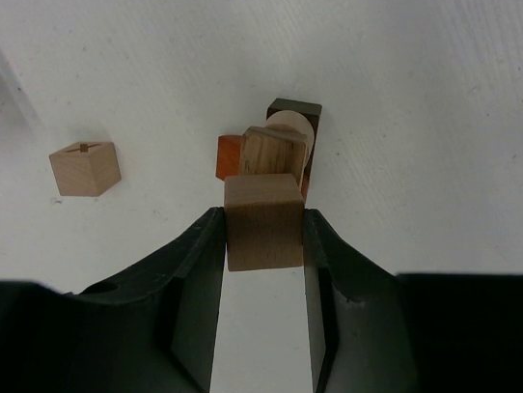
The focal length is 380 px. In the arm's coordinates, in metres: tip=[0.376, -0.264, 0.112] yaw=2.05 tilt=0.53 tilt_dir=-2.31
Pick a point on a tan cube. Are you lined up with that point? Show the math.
Tan cube: at (86, 168)
Going straight down, the gripper lands at: (261, 237)
Gap right in the image ≈ -0.138 m
Gap up in the image ≈ -0.007 m (as if seen from straight overhead; perspective puts the point's pixel above the landing spot)
Image right, in the arm's axes = (cos(yaw), sin(yaw)) = (cos(2.05), sin(2.05)) = (-0.461, 0.887)
Image up, in the arm's axes = (-sin(yaw), cos(yaw)) = (-0.887, -0.461)
Move = gap right · image right + gap up · image up = -0.138 · (-0.461, 0.887) + (-0.007) · (-0.887, -0.461) = (0.070, -0.119) m
New position = tip + move = (0.376, -0.264) + (0.070, -0.119) = (0.446, -0.383) m
Length of the move = √(0.070² + (-0.119)²) = 0.138 m
Lined up (within 0.02 m)? 0.138 ≥ 0.02, so no
